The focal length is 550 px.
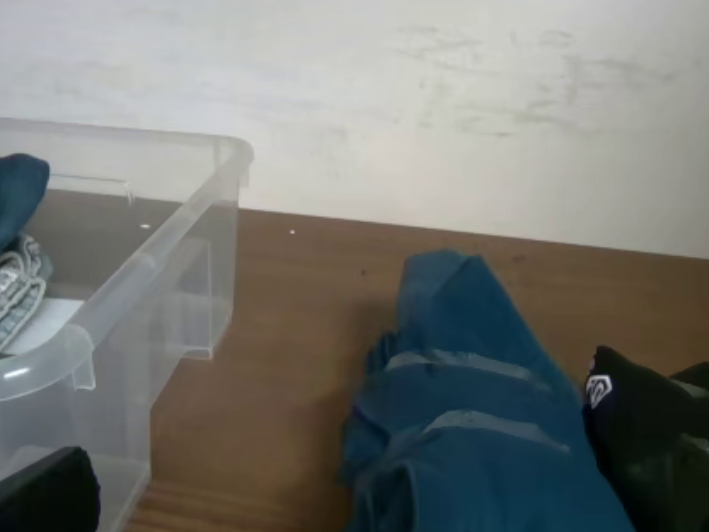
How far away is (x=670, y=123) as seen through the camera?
1.806 ft

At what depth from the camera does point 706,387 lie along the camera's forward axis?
31.9cm

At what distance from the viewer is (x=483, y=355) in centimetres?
31.5

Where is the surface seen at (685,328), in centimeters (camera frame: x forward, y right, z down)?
(48.3, 29.4, 5.5)

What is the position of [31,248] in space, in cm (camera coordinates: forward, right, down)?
(40.6, -23.7, -1.3)

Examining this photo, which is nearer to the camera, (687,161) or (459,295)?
(459,295)

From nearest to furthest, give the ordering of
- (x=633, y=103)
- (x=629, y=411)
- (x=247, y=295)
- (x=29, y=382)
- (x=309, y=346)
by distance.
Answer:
1. (x=29, y=382)
2. (x=629, y=411)
3. (x=309, y=346)
4. (x=247, y=295)
5. (x=633, y=103)

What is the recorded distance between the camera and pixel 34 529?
0.250 feet

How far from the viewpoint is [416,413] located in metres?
0.267

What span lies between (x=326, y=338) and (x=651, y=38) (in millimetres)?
415

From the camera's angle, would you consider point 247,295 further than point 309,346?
Yes

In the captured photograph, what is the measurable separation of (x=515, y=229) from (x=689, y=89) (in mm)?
214

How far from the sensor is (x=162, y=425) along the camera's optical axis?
1.120ft

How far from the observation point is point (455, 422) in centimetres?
25.0

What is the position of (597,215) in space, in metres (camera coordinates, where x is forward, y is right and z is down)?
(0.603, 0.267, -0.055)

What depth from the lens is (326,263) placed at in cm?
54.5

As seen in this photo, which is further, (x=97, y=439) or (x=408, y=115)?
(x=408, y=115)

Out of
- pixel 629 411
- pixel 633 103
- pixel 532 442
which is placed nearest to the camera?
pixel 532 442

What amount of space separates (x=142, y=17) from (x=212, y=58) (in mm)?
79

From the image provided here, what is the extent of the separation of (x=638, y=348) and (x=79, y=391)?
0.415 metres

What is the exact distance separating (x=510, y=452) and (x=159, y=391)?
229mm

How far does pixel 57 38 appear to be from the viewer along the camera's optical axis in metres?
0.586

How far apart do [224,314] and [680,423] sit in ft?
1.027
